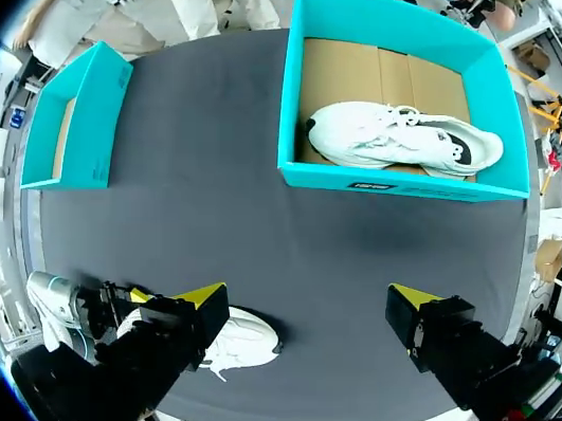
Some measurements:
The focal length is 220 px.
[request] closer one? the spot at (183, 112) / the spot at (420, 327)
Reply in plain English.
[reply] Measured from the camera, the closer of the spot at (183, 112) and the spot at (420, 327) is the spot at (420, 327).
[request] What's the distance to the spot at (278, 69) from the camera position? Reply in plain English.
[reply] Measured from the camera, the spot at (278, 69) is 34.1 cm away.
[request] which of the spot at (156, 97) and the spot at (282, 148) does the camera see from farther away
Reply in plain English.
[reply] Given the spot at (156, 97) and the spot at (282, 148), the farther one from the lens is the spot at (156, 97).
